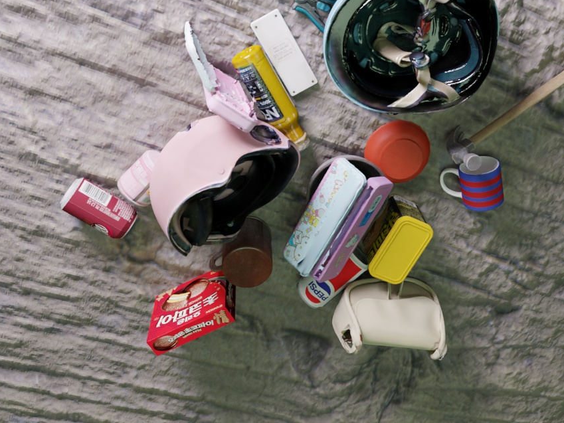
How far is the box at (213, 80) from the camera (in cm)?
89.3
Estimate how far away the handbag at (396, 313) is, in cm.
113.5
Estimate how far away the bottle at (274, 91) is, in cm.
100.0
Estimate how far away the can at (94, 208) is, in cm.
103.4
